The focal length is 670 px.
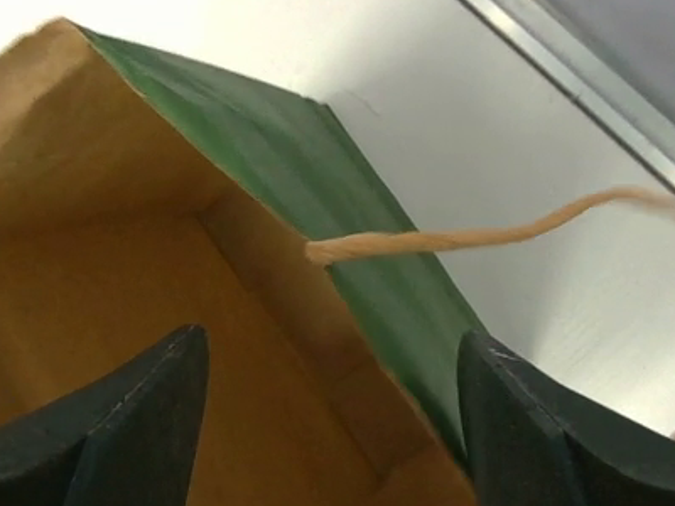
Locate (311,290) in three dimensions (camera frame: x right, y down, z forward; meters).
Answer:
(-0.016, 0.023, 0.408)

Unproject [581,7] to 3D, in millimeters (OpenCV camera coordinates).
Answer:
(135, -135, 364)

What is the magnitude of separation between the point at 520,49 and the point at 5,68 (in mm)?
287

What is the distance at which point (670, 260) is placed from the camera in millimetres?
371

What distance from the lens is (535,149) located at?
1.233 ft

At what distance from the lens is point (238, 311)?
384mm

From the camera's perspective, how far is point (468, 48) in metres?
0.375

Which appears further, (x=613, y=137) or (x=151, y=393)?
(x=613, y=137)

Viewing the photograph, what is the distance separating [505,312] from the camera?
15.42 inches

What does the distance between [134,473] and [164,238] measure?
0.266 meters

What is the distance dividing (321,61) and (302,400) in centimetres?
19.9

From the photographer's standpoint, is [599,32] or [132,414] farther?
[599,32]

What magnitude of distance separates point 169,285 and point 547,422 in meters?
0.266

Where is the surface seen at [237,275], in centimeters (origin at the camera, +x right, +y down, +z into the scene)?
(-6.2, 1.4, 41.2)

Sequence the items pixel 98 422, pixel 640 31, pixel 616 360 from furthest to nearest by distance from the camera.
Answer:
pixel 616 360 > pixel 640 31 > pixel 98 422

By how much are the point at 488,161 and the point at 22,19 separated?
1.002 ft

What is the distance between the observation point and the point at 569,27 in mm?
372

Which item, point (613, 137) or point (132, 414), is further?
point (613, 137)

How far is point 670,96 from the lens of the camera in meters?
0.362

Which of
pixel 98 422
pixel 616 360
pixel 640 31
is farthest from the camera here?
pixel 616 360

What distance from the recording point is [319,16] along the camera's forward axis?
15.25 inches

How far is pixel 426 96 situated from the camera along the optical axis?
0.383 meters

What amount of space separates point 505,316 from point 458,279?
0.035 meters
